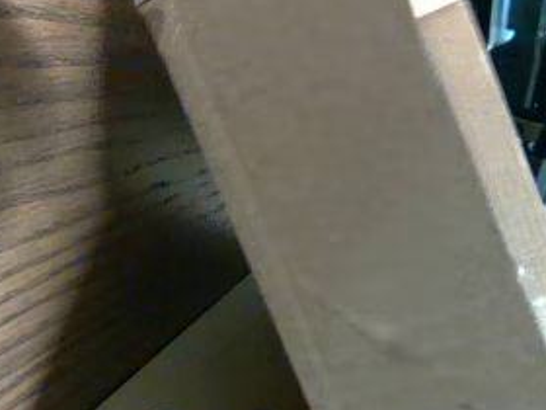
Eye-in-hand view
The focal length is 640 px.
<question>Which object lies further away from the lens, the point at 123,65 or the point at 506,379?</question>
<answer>the point at 123,65</answer>
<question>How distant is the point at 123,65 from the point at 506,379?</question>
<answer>3 in</answer>
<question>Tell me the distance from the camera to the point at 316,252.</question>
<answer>4 in</answer>
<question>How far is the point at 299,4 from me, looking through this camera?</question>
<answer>3 in</answer>
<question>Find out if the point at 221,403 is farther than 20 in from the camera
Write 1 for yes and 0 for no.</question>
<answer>0</answer>
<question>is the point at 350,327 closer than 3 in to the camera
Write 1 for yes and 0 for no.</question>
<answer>0</answer>
